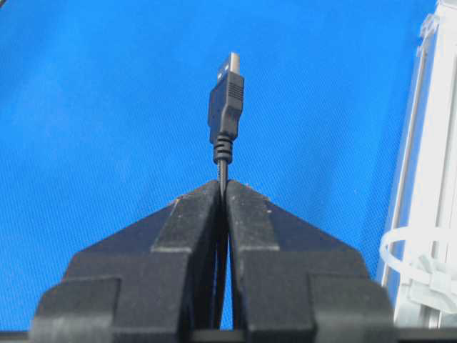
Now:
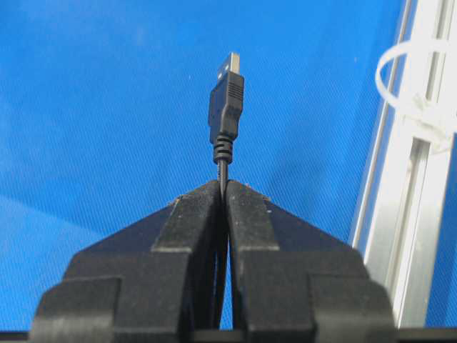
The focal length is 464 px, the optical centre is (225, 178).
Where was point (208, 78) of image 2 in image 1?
hidden
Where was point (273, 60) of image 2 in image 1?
[265, 191]
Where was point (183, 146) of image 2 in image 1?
hidden
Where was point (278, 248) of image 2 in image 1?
on the gripper
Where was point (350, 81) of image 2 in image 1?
[349, 216]
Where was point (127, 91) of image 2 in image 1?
[105, 230]
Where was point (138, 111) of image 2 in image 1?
hidden
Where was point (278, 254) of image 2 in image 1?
on the gripper
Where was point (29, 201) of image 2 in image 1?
out of view
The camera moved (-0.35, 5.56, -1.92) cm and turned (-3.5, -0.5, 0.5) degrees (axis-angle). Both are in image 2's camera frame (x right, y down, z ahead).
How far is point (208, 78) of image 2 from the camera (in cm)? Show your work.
Match in image 1: hidden, so can't triangulate
Depth: about 24.1 cm
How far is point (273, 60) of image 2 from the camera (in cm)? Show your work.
Match in image 1: (265, 191)
Lens distortion: small
With the camera's turn undone = (265, 191) rotated by (3.5, 0.5, -0.5) degrees = (269, 162)
Shift in y = 162 - 60 = 102 px
Pixels from centre = 162 - 178 = -16 px
Depth = (focal length * move down - pixels from centre * move ahead) / shift = (464 * 5.56 - (-16) * (-1.92)) / 102 = (2579.84 - 30.72) / 102 = 2549.12 / 102 = 25.0 cm
